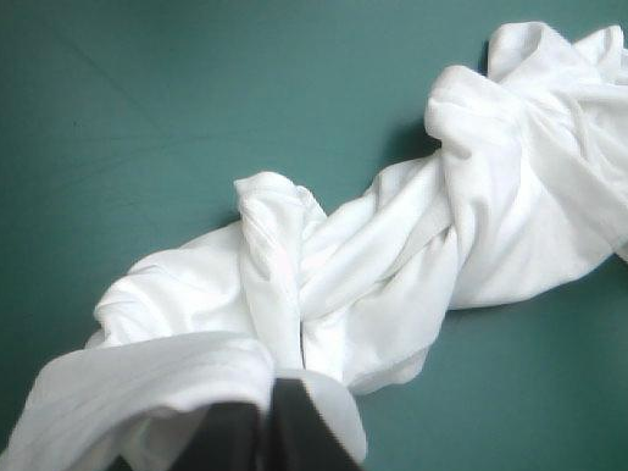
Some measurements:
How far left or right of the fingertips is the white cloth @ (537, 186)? 0.148 meters to the right
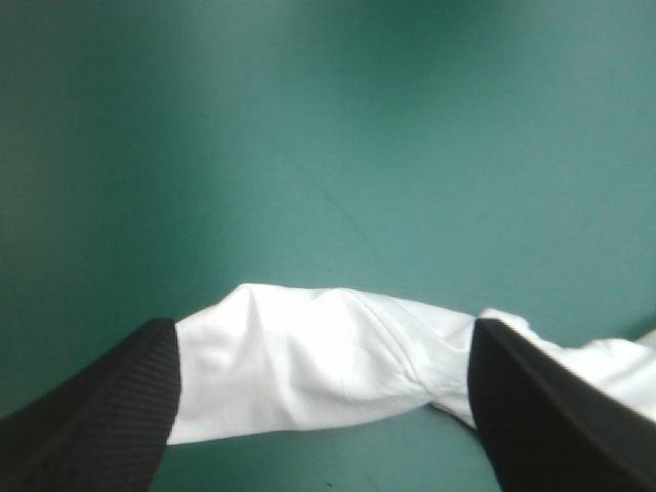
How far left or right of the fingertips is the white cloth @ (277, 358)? 0.029 meters to the left
